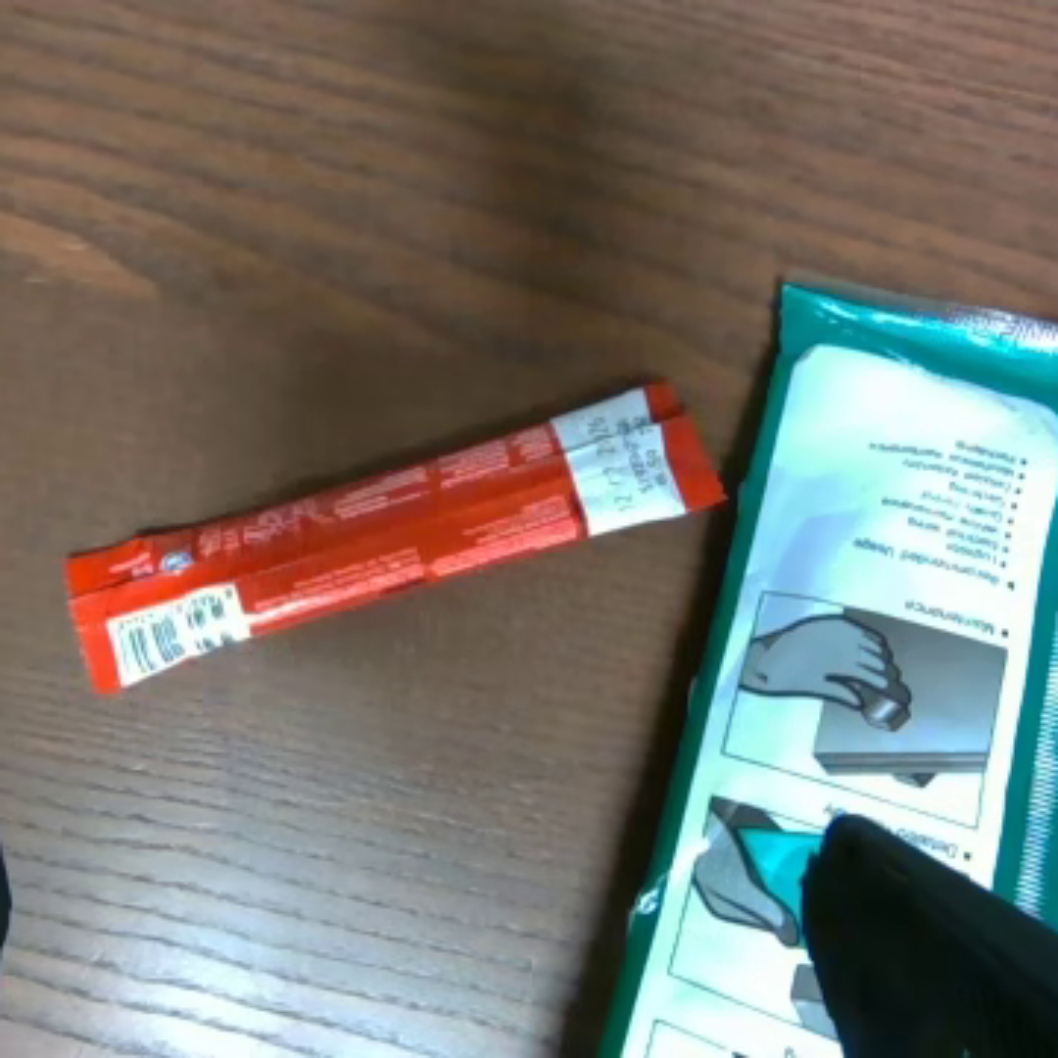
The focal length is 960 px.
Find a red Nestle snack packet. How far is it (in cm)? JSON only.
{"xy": [192, 589], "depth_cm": 22.9}
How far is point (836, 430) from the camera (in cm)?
22.0
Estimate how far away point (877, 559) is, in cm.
20.9
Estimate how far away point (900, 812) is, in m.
0.194
